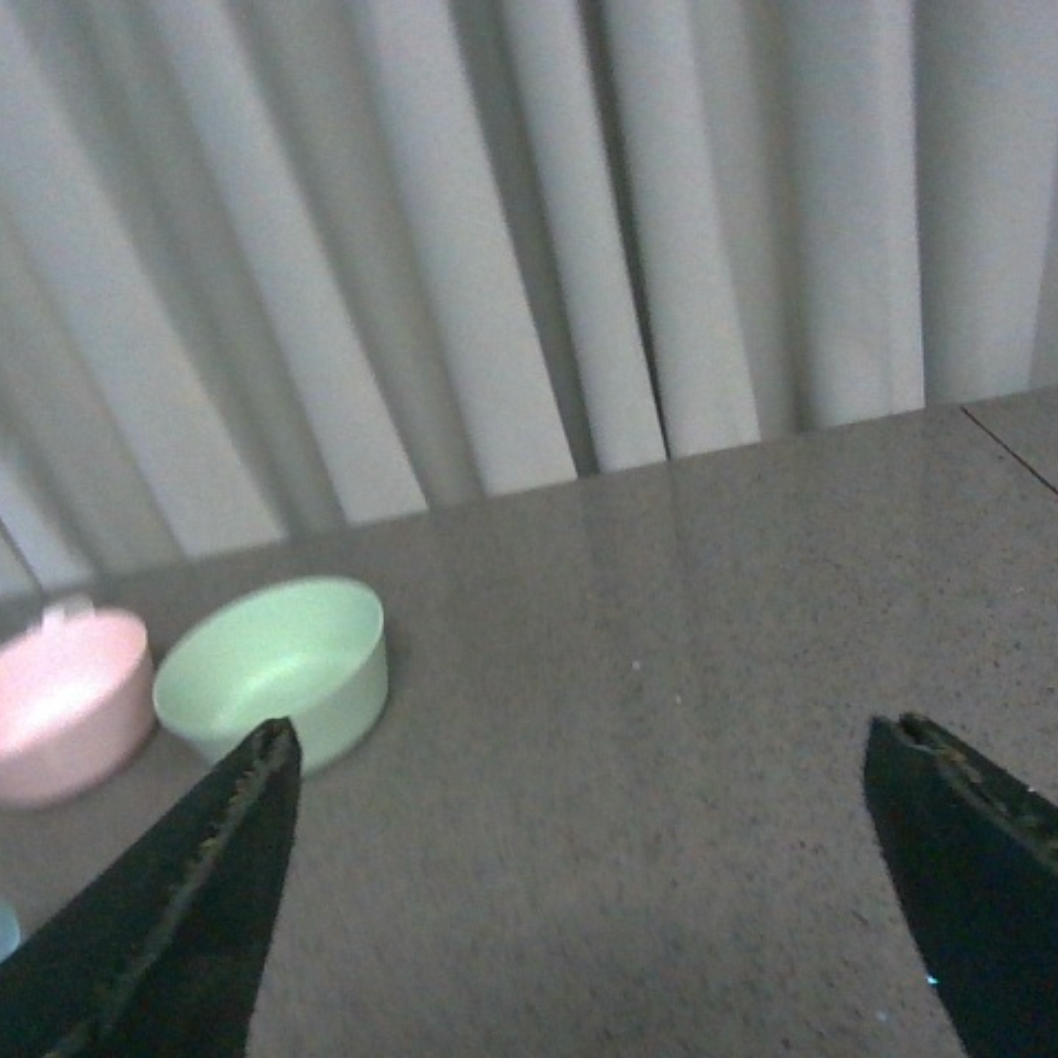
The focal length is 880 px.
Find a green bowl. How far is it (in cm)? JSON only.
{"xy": [294, 651], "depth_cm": 49.0}
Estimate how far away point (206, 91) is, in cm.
49.3
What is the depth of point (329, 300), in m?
0.554
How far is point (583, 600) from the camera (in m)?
0.485
